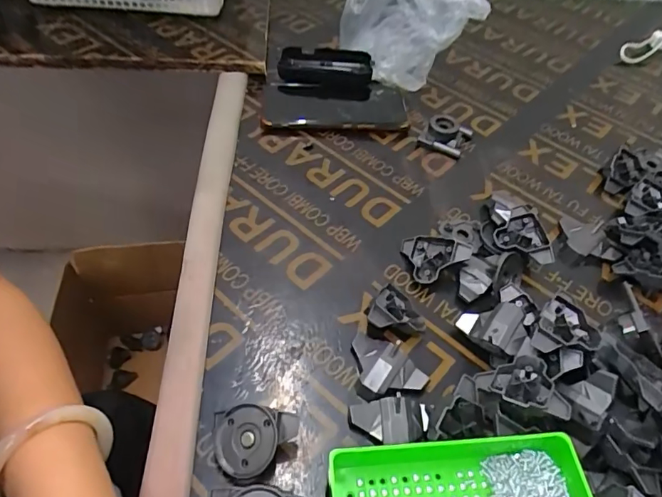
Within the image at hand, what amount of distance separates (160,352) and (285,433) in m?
0.886

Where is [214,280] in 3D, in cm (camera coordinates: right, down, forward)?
(-9.5, 2.6, 39.7)

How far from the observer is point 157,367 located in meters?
1.104

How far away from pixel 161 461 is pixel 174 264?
0.714 meters

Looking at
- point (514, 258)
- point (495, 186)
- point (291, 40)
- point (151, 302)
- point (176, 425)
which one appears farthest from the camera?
point (151, 302)

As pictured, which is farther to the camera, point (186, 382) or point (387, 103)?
point (387, 103)

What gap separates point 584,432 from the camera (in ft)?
1.035

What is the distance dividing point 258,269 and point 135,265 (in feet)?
2.097

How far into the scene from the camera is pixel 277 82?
587mm

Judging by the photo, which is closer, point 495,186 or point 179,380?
point 179,380

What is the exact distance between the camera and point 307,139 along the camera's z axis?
0.526 metres

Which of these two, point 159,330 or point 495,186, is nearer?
point 495,186

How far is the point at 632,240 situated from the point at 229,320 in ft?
1.168

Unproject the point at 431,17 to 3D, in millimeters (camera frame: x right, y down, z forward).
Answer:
(103, -238, 498)

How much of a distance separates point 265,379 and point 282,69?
0.402 m

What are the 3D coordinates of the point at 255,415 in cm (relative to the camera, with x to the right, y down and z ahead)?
(-4.7, 10.4, 30.3)

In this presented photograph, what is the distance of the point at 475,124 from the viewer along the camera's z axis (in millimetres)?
548

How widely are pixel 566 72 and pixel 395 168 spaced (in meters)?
0.314

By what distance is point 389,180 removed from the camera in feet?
1.591

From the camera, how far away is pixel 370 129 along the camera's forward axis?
525mm

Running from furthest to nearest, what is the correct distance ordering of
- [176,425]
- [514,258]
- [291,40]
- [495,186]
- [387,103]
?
[291,40] > [387,103] > [495,186] > [514,258] > [176,425]

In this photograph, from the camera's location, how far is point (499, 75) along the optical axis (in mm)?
618

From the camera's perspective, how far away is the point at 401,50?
1.790 ft
